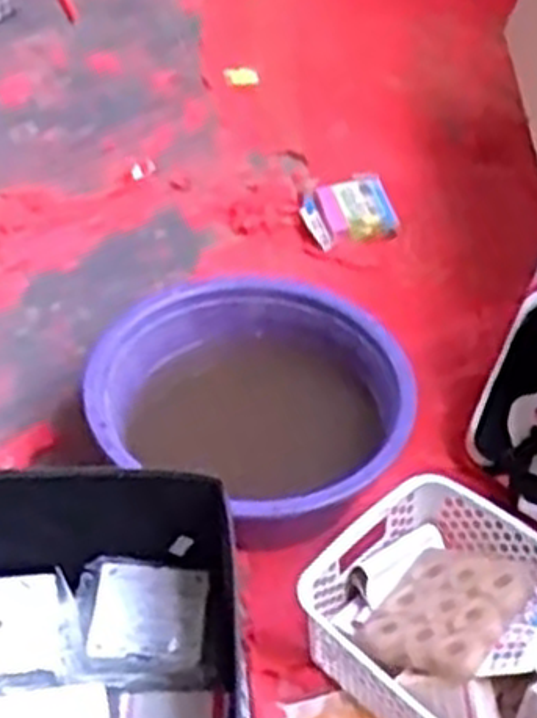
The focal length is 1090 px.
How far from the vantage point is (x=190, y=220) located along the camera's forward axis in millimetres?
1395

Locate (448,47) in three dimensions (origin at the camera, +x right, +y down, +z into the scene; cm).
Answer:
(25.4, -43.0, 157.4)

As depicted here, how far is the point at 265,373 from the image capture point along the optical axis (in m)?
1.122

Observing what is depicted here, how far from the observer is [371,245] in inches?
51.68

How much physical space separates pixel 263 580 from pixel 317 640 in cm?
10.0

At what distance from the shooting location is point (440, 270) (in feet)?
4.197

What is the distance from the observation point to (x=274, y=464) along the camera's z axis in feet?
3.716

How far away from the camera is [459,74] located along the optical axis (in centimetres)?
152.5

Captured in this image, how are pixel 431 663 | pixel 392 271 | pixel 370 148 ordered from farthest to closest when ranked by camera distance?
pixel 370 148 → pixel 392 271 → pixel 431 663

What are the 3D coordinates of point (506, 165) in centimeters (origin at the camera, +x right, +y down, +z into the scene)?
(30.1, -24.2, 139.1)

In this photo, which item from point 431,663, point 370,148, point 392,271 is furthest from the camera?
point 370,148

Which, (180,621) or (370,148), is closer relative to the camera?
(180,621)

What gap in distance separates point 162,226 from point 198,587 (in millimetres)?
611

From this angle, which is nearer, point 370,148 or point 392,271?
point 392,271

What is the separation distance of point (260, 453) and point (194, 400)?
85 millimetres

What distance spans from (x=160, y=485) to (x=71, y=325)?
18.55 inches

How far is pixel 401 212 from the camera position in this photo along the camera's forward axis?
1348mm

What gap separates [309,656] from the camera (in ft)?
3.013

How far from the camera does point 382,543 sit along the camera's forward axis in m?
0.945

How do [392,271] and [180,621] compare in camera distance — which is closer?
[180,621]

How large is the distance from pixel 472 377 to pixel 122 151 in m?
0.585

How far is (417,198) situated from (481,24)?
0.350m

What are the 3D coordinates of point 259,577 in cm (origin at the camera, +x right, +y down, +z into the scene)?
(-0.9, 20.1, 100.0)
